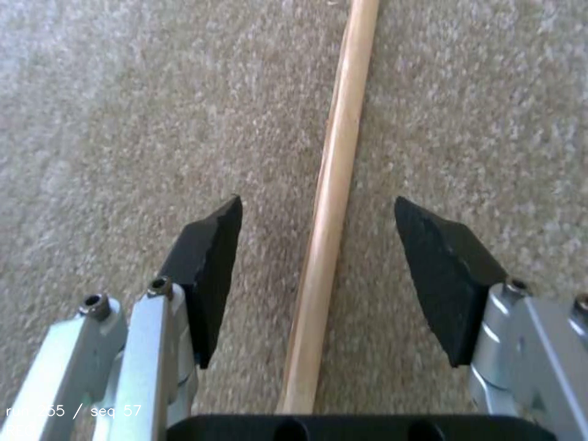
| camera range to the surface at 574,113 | 4.8 inches |
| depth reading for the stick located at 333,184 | 5.2 inches |
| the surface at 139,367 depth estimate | 2.4 inches |
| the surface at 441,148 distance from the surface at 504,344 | 3.0 inches |
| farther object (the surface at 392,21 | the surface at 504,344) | the surface at 392,21 |
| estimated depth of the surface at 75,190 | 6.7 inches |
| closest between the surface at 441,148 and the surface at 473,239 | the surface at 473,239 |
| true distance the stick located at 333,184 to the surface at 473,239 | 2.3 inches |
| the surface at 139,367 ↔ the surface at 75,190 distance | 5.9 inches |
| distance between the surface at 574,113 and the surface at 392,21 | 3.3 inches |
